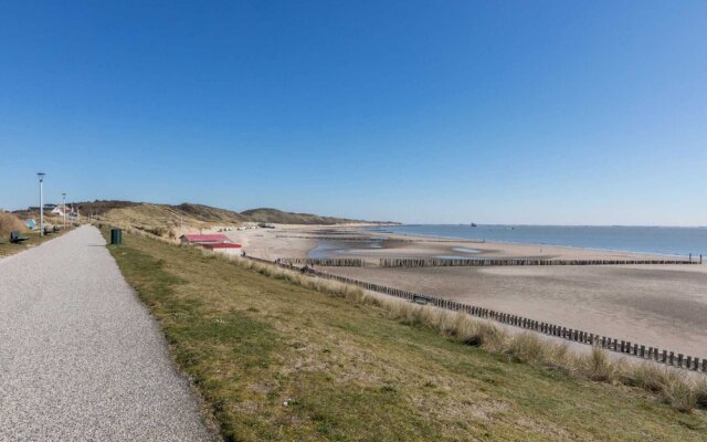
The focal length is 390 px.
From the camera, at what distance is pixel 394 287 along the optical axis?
1316 inches

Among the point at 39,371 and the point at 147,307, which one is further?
the point at 147,307

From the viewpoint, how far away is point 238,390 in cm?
596

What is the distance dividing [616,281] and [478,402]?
40640 mm

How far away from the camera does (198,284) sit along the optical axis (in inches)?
626

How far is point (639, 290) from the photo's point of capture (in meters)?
34.4

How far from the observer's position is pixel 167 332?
888cm

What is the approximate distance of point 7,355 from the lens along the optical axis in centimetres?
717

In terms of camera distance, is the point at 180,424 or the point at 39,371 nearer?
the point at 180,424

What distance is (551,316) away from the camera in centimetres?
2406

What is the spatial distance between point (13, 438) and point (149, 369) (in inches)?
86.2

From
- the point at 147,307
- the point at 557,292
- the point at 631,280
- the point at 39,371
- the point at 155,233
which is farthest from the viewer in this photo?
the point at 155,233

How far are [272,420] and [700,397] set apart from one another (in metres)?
10.6

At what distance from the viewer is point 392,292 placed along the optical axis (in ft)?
93.1

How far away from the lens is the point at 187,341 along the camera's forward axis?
8.19 metres

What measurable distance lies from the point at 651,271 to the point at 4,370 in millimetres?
59716

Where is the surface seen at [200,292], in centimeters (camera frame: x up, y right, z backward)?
(-256, -549, -1411)

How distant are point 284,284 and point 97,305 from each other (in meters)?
13.0

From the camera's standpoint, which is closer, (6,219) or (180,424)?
(180,424)

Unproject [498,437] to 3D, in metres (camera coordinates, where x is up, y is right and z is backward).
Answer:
(-3.06, 2.06, -5.58)

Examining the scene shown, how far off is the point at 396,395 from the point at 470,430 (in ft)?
4.36

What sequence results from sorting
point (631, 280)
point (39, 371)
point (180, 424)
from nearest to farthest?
point (180, 424) → point (39, 371) → point (631, 280)

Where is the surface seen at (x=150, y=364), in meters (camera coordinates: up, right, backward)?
(-2.53, -3.58, -6.95)
